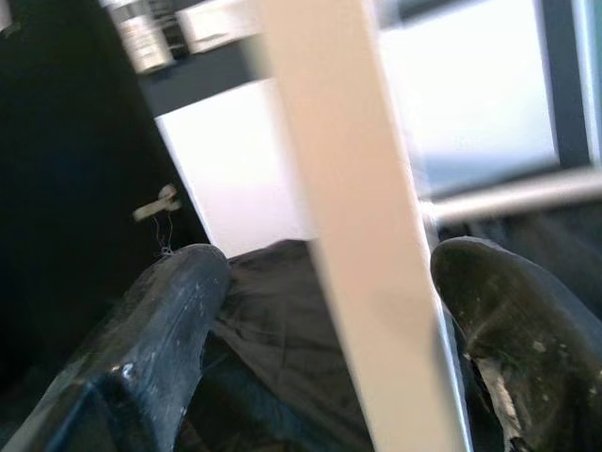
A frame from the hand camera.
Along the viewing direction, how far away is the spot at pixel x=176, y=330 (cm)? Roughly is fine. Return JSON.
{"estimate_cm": 7}
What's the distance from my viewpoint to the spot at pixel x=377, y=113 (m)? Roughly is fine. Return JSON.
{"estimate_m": 0.11}
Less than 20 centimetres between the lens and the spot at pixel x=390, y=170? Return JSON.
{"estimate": true}
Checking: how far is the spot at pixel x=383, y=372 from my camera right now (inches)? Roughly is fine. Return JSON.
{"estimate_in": 5}
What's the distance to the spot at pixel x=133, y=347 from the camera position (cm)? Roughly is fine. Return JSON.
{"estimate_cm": 6}
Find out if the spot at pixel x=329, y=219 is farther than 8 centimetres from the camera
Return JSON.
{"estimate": true}
